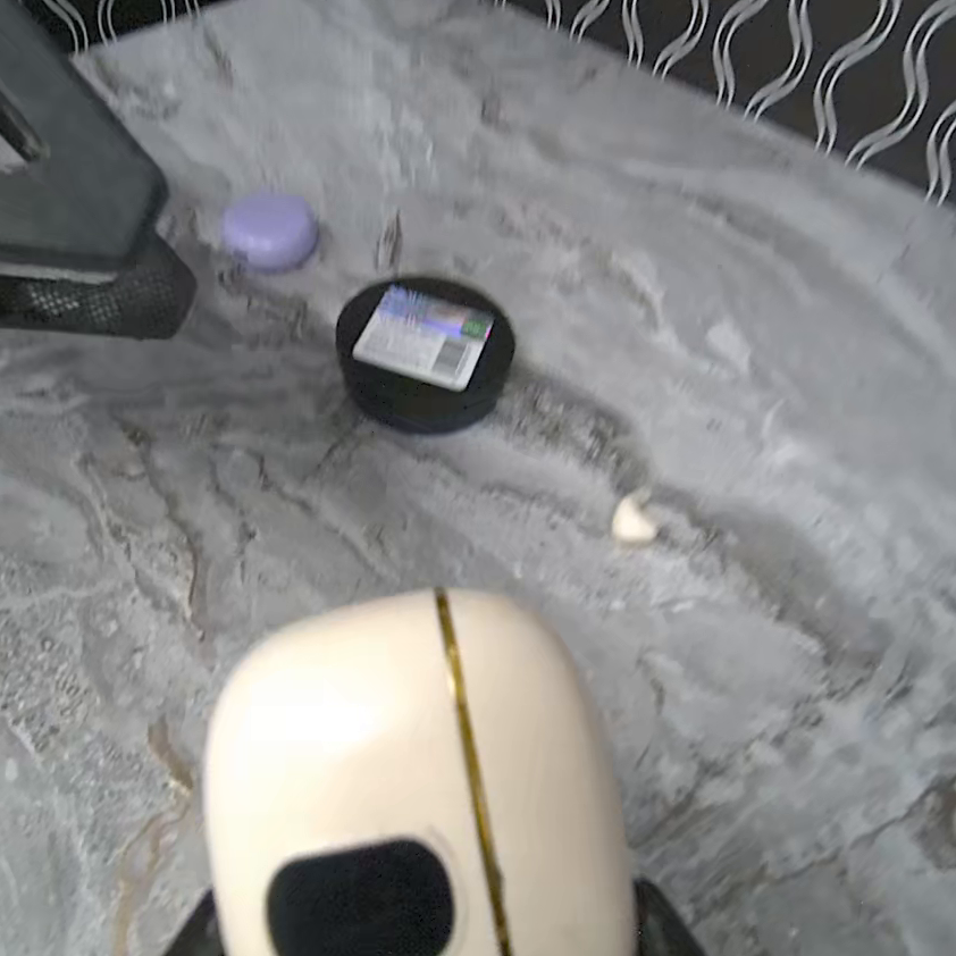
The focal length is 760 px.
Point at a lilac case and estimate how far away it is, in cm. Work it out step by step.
Pixel: (269, 226)
Edge pixels: (219, 233), (318, 233)
Span in the image = 318 − 219 = 99 px
True span ≈ 5.1 cm
Distance from the camera = focal length × true span ÷ span in the image = 760 × 5.1 ÷ 99 = 39.2 cm
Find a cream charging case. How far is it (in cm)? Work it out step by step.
Pixel: (417, 861)
Edge pixels: (217, 906), (623, 827)
Span in the image = √((623 − 217)² + (906 − 827)²) = 414 px
True span ≈ 4.2 cm
Distance from the camera = focal length × true span ÷ span in the image = 760 × 4.2 ÷ 414 = 7.7 cm
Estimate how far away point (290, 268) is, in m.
0.404
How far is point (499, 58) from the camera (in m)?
0.570
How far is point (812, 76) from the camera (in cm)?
54.4
